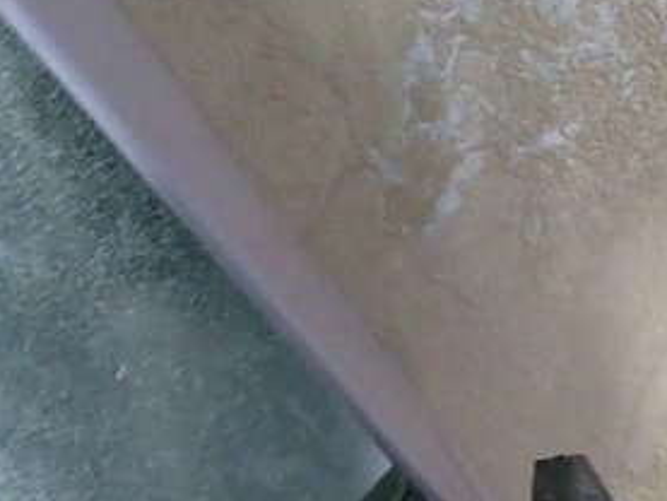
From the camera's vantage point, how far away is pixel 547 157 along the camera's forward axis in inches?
6.40

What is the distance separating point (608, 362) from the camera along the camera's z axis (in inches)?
7.26

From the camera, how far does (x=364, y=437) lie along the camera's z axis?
178 millimetres

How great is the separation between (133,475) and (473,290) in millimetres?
62

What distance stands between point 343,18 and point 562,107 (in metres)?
0.037

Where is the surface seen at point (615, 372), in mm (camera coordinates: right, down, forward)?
(52, 22, 186)

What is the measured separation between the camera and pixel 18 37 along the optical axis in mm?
139

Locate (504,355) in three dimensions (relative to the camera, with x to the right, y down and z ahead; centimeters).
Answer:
(3.0, 1.8, 17.9)

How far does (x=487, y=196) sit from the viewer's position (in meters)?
0.164

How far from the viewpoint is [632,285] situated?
17.8cm

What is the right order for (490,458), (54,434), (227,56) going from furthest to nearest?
1. (490,458)
2. (54,434)
3. (227,56)

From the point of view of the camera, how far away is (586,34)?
0.506 feet

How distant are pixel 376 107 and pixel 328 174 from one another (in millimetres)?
12

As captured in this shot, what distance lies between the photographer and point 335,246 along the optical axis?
0.163 m

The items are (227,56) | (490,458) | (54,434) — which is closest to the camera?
(227,56)

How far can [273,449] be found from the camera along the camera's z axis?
0.576 ft

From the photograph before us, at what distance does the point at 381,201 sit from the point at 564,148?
30 millimetres

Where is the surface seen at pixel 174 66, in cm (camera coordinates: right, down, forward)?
(-2.0, -2.4, 14.6)

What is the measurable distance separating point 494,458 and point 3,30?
108mm

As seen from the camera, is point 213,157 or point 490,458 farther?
point 490,458

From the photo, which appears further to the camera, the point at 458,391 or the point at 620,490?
the point at 620,490

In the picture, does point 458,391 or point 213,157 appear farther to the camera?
point 458,391
